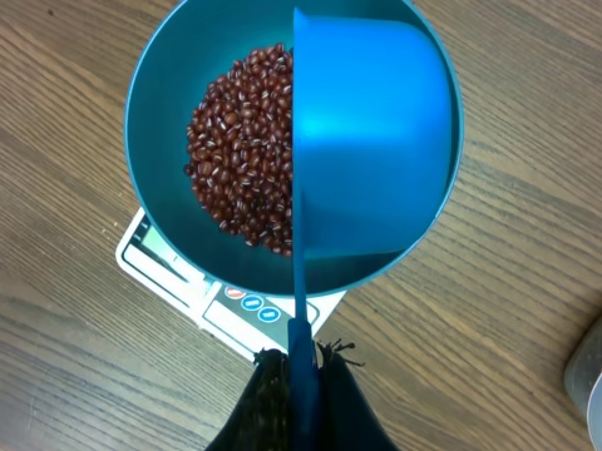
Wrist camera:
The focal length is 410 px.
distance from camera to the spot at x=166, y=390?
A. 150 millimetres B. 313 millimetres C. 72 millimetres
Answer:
B
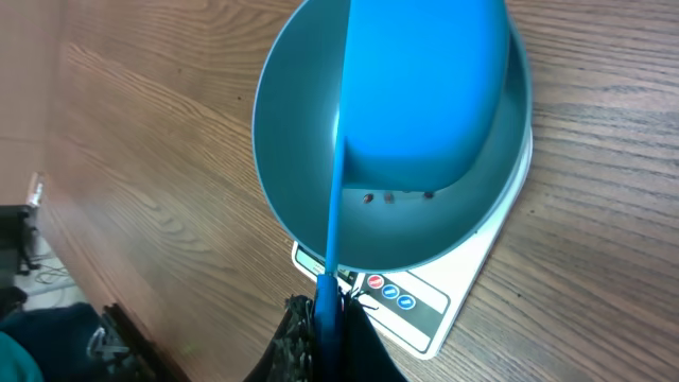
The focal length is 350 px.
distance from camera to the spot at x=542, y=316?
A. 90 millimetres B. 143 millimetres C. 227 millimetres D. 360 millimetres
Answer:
C
